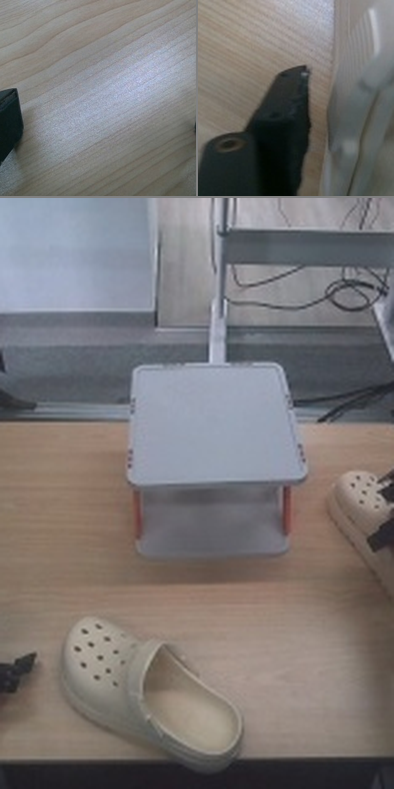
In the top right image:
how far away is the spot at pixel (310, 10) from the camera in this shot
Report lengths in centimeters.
15.7 centimeters
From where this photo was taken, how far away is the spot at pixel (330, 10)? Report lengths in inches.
6.1 inches
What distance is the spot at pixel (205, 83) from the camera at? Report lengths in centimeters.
16.7 centimeters
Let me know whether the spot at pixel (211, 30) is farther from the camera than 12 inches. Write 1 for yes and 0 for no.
0
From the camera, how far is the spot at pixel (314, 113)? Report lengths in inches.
6.3 inches
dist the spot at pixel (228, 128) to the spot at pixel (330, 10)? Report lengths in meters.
0.079 meters
